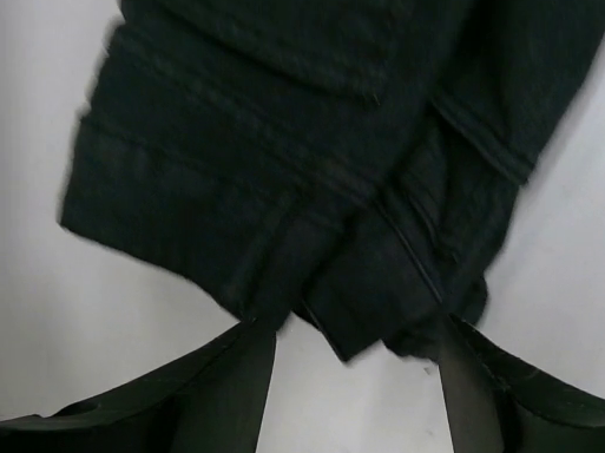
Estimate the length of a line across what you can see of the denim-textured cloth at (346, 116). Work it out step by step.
True size ~ 17.8 cm
Edges: (119, 25), (521, 186)
Size in the image = sqrt((521 - 119)**2 + (186 - 25)**2) = 433 px
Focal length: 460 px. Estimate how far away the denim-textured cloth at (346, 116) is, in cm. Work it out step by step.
Distance from the camera = focal length * true size / size in the image = 460 * 17.8 / 433 = 18.9 cm
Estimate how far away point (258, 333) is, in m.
0.131
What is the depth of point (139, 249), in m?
0.211
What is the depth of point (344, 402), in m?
0.307
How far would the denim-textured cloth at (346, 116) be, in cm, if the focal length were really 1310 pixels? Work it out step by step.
Distance from the camera = focal length * true size / size in the image = 1310 * 17.8 / 433 = 53.9 cm
